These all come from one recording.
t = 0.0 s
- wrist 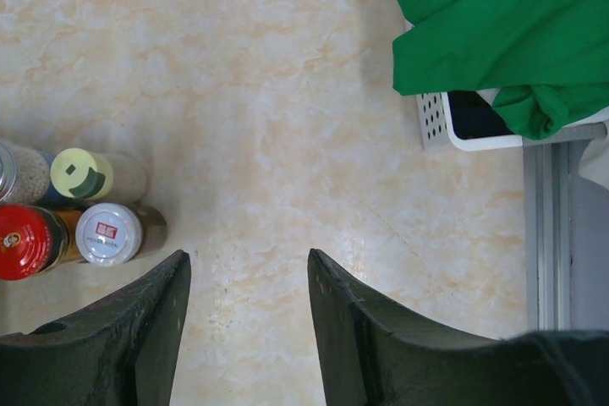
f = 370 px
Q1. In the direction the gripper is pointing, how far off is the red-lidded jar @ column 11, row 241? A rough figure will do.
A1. 0.10 m

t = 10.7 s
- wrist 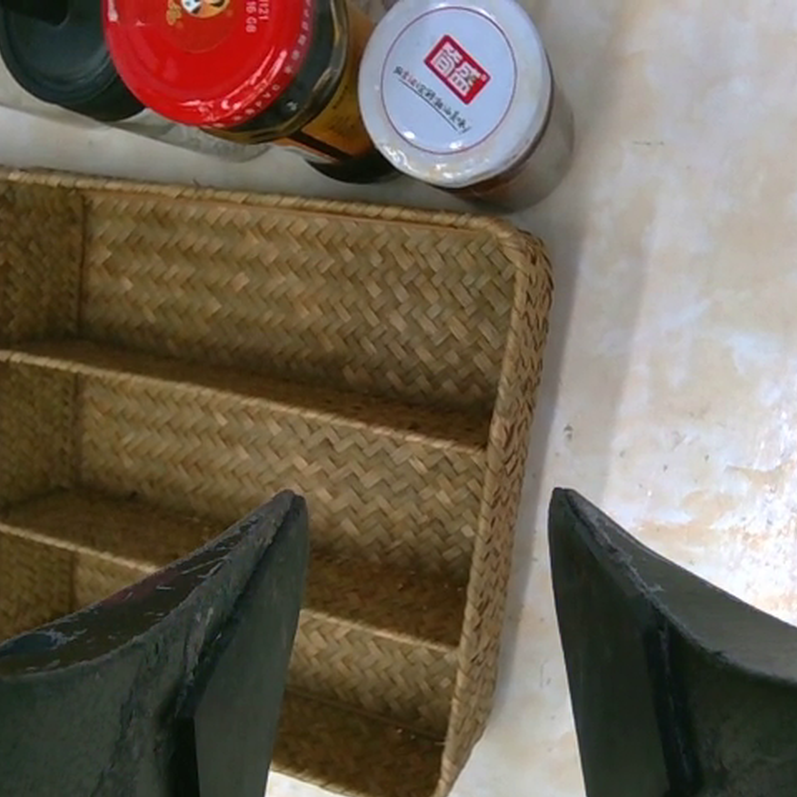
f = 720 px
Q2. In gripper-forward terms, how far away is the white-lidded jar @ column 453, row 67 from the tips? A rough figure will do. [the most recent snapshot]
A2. 0.14 m

